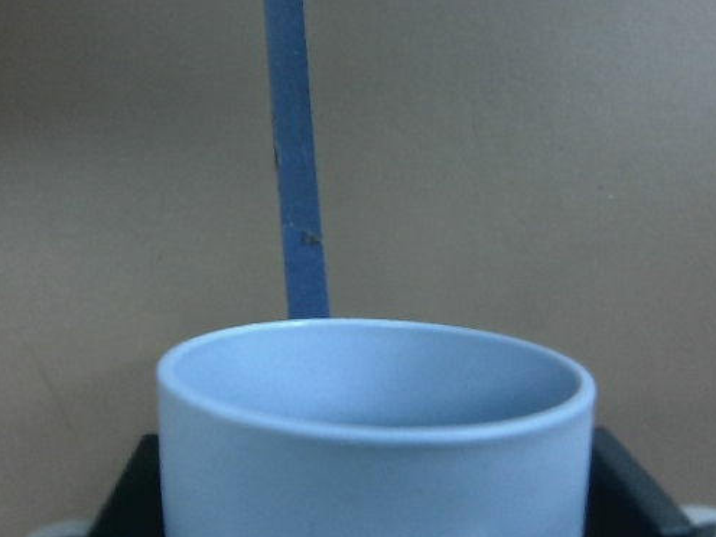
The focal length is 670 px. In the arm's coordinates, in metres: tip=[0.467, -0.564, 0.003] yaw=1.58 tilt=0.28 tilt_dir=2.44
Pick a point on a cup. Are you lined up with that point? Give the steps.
Cup: at (368, 468)
Going straight down, the gripper lands at: (370, 449)
Error right in the picture ≈ -0.017 m
Error up in the picture ≈ 0.013 m, after correcting for the viewing angle (in raw pixels, the point is below the landing spot)
Picture right, in the arm's axes = (cos(yaw), sin(yaw)) = (cos(1.58), sin(1.58)) = (-0.009, 1.000)
Picture up, in the arm's axes = (-sin(yaw), cos(yaw)) = (-1.000, -0.009)
Move = error right × picture right + error up × picture up = -0.017 × (-0.009, 1.000) + 0.013 × (-1.000, -0.009) = (-0.013, -0.017) m
Target = tip + move = (0.467, -0.564) + (-0.013, -0.017) = (0.454, -0.581) m
Length of the move = √((-0.013)² + (-0.017)²) = 0.021 m
Lined up (within 0.02 m)? 0.021 ≥ 0.02, so no
